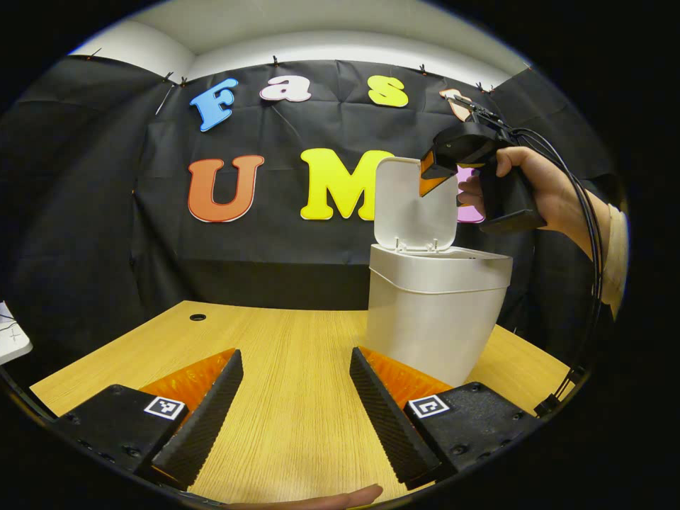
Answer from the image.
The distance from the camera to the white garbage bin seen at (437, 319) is 10.8 in.
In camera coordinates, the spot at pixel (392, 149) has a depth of 34.2 in.
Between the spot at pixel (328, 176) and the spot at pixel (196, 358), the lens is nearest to the spot at pixel (196, 358).
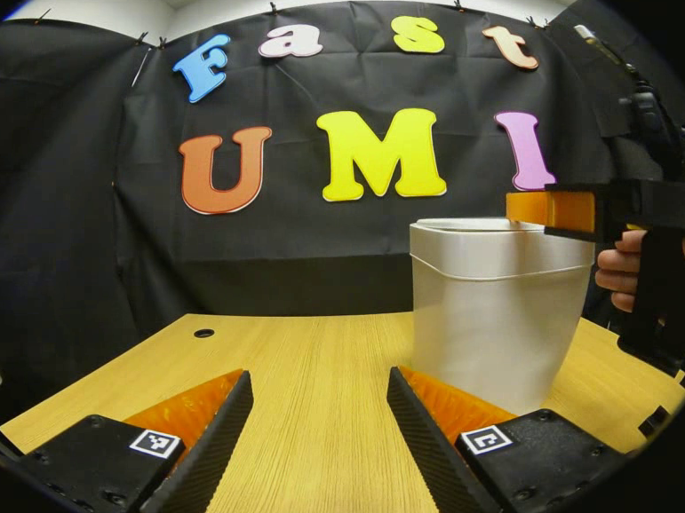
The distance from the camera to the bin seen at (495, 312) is 10.3 in.
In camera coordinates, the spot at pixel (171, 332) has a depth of 24.7 in.
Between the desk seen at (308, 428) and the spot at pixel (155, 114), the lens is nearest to the desk seen at (308, 428).
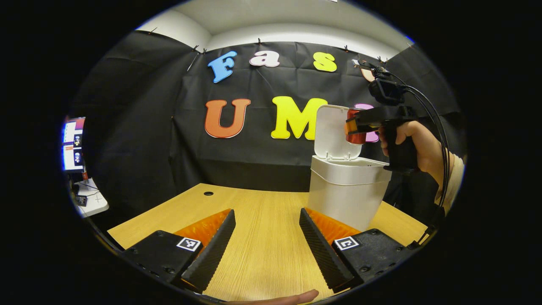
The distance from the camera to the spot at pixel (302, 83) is 32.7 in.
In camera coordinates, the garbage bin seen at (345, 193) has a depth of 10.1 in.
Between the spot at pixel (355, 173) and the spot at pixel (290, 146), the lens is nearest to the spot at pixel (355, 173).
